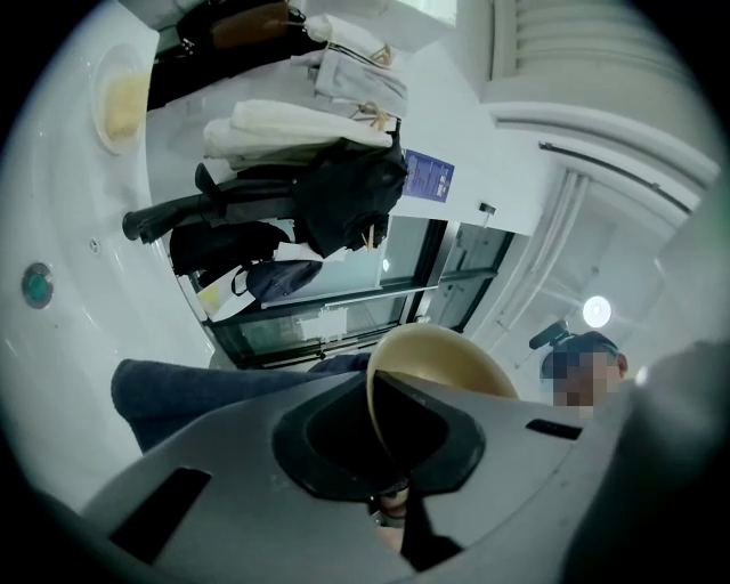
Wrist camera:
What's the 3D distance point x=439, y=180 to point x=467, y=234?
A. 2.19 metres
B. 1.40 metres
B. 1.40 metres
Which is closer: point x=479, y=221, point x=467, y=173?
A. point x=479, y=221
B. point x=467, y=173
B. point x=467, y=173
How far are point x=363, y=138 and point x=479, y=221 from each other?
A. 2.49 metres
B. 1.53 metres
B. 1.53 metres
